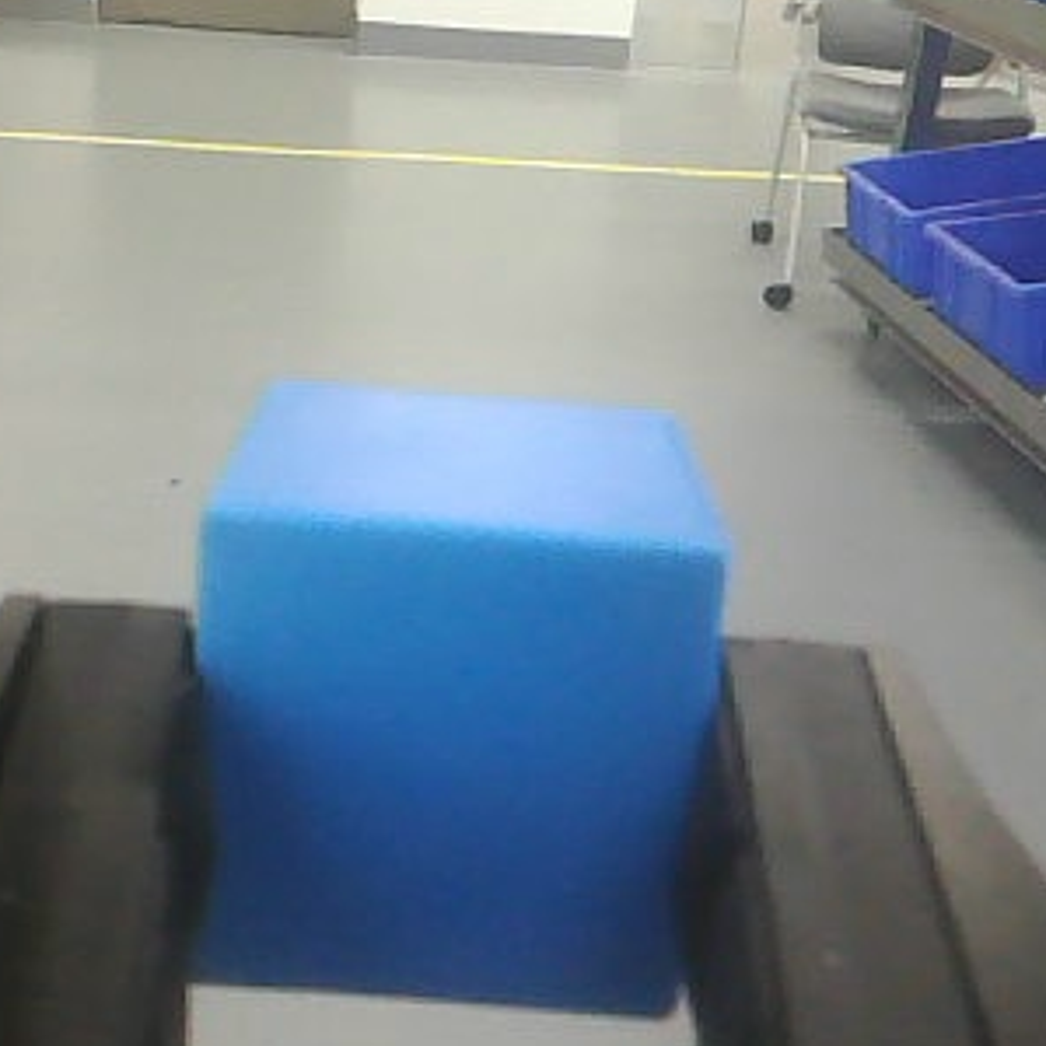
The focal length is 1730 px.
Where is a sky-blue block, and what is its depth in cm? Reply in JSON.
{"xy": [463, 592], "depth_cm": 10.3}
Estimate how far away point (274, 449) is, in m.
0.113
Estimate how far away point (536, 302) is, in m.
3.417
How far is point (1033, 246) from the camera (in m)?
2.743
